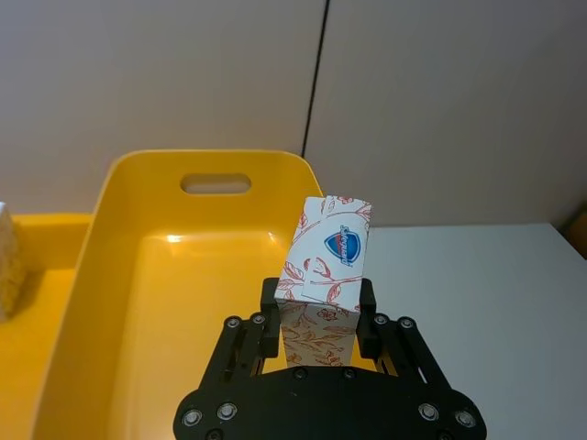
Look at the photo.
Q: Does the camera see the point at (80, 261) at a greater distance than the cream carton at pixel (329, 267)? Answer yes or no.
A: Yes
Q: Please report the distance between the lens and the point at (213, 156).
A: 393mm
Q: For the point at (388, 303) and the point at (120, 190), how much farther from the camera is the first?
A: 58mm
